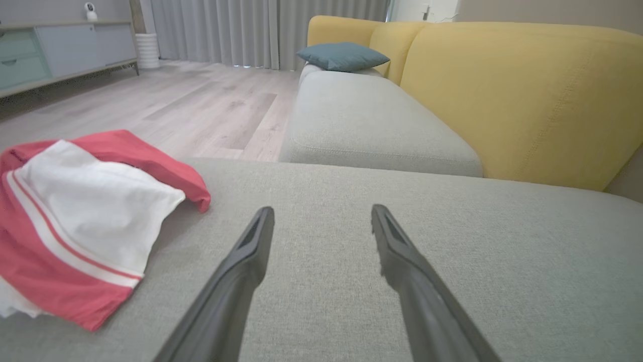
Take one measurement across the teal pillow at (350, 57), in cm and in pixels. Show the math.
True span ≈ 60.0 cm
Opposite edges: (300, 57), (387, 57)
Span in pixels = 387 - 300 = 87 px
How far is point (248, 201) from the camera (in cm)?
35.2
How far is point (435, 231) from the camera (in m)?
0.324
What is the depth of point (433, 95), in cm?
108.2
